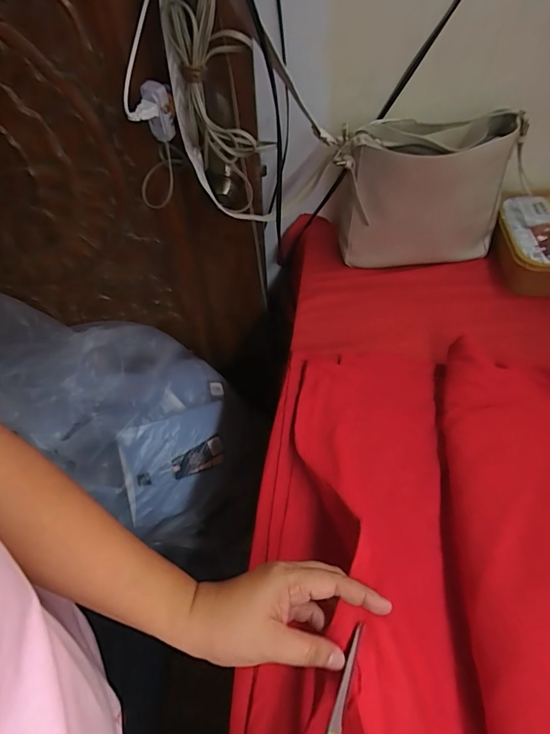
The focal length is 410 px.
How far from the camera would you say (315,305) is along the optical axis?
70.7cm

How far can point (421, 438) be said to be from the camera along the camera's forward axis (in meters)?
0.53

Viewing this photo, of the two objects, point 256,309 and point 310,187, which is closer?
point 310,187

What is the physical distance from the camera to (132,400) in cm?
83.8

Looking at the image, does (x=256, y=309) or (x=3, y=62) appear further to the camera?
(x=256, y=309)

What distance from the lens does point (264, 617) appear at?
12.68 inches

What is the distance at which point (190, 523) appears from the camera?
0.93 metres

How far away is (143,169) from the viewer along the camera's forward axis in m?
0.69

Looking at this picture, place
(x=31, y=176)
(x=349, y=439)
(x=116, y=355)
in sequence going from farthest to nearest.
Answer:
(x=116, y=355), (x=31, y=176), (x=349, y=439)

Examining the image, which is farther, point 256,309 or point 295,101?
point 256,309

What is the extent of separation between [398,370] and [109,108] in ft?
1.89

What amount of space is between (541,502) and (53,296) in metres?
0.98

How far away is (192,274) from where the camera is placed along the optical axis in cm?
88.5

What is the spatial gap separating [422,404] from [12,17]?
0.74 metres

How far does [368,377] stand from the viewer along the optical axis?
0.59 meters

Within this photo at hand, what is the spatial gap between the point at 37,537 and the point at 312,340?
0.45 meters

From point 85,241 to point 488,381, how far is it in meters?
0.76

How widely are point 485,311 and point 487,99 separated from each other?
0.34m

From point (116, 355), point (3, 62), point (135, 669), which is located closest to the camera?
point (3, 62)

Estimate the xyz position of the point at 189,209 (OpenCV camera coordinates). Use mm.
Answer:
(-154, -283, 742)

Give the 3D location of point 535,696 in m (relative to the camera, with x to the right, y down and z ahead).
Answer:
(0.211, 0.266, 0.333)

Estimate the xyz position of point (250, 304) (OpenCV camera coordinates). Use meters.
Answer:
(-0.058, -0.147, 0.963)

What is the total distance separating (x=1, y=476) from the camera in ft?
1.04
